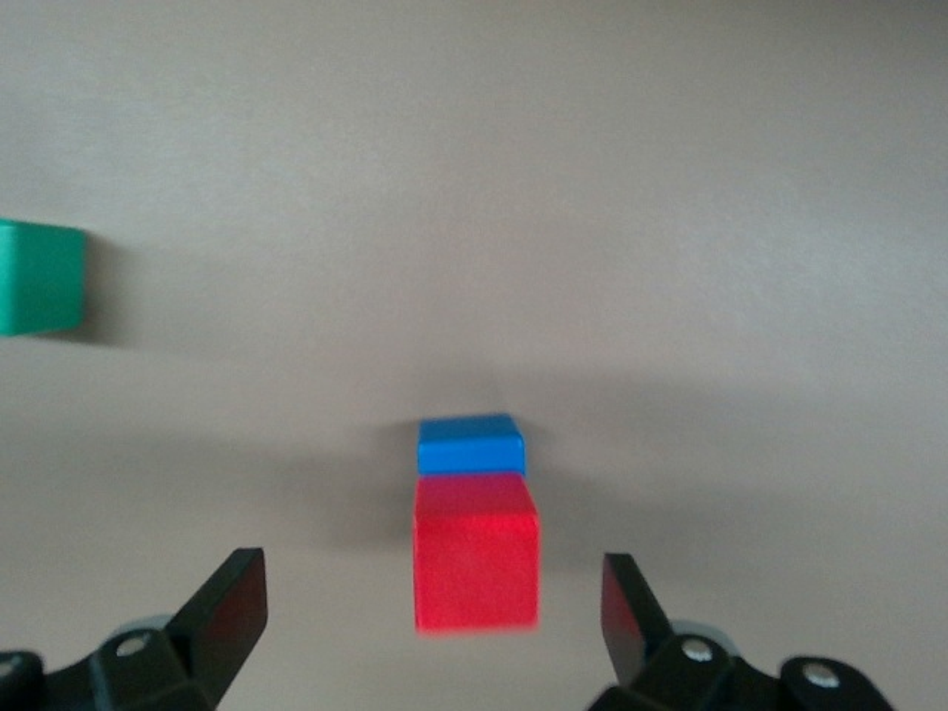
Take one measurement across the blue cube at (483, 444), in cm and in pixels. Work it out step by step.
Real size ≈ 4.8 cm
Edge pixels: (418, 444), (523, 444)
Size in the image = 523 − 418 = 105 px
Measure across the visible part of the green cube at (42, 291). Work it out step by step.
Real size ≈ 4.7 cm
Edge pixels: (42, 225), (42, 331)
Size in the image = 331 − 225 = 106 px
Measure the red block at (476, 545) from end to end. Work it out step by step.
Real size ≈ 6.3 cm
Edge pixels: (476, 474), (476, 630)
Size in the image = 630 − 474 = 156 px
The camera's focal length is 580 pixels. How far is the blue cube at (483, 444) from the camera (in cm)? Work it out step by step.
Distance = focal length × real size / size in the image = 580 × 4.8 / 105 = 26.5 cm
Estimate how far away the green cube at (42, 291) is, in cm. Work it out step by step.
Distance = focal length × real size / size in the image = 580 × 4.7 / 106 = 25.7 cm
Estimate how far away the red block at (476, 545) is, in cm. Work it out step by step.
Distance = focal length × real size / size in the image = 580 × 6.3 / 156 = 23.4 cm
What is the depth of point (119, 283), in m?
0.287
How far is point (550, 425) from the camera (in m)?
0.314
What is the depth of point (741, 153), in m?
0.300
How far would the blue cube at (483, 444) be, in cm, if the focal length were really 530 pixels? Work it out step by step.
Distance = focal length × real size / size in the image = 530 × 4.8 / 105 = 24.2 cm
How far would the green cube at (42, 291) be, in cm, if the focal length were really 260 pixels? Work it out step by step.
Distance = focal length × real size / size in the image = 260 × 4.7 / 106 = 11.5 cm
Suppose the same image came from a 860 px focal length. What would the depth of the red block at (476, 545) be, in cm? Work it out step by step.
Distance = focal length × real size / size in the image = 860 × 6.3 / 156 = 34.7 cm
